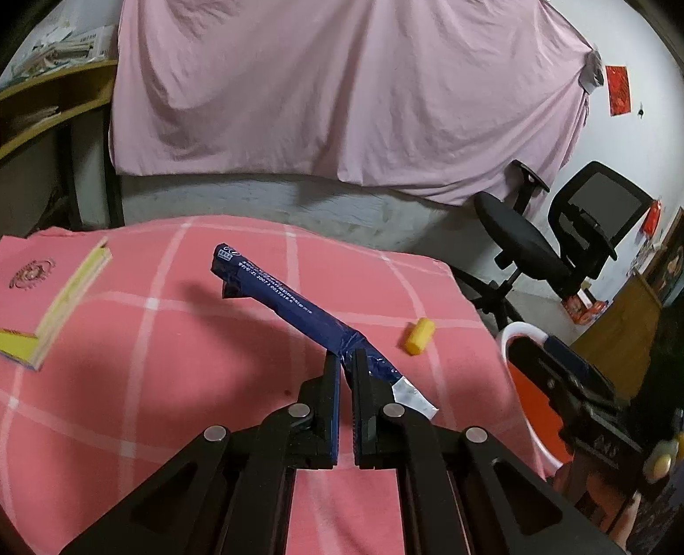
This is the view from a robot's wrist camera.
Q: How much distance separates the camera from the spot at column 120, row 387? Round it. Reply in plain English.
A: The depth is 4 inches.
Q: How far off is the spot at column 120, row 387 from pixel column 235, row 106? Round it. Reply in plain English.
A: My estimate is 33 inches.
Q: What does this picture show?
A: A black gripper is holding a dark blue wrapper above a pink cloth-covered surface with pale lines, with an office chair in the background.
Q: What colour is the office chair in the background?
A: Black
Q: Estimate depth: pixel column 231, row 241. Round it. Reply in plain English.
A: 9 inches from the camera.
Q: Which is nearest the camera out of pixel column 340, row 298 and the blue wrapper at column 288, row 299? Reply in plain English.
A: I'd say the blue wrapper at column 288, row 299.
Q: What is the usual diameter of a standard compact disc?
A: 12 centimetres
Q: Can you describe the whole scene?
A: A two-fingered black gripper reaches over a surface covered in pink cloth with pale crossing lines, where a dark blue wrapper and a small yellow cylinder can be seen. A pink book-like item is at the left, and a black office chair stands at the right. Behind them, a large plain pink cloth hangs against a pale wall, with a wooden shelf holding papers to its left.
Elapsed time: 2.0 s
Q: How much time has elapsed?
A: 2.0 s
